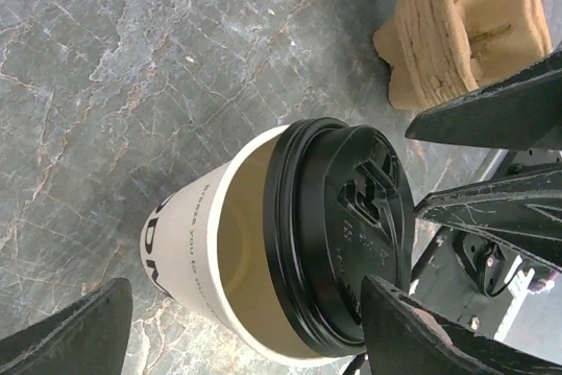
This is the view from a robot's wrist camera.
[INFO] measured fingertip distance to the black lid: 4cm
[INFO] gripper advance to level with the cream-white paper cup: 1cm
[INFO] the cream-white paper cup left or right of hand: left
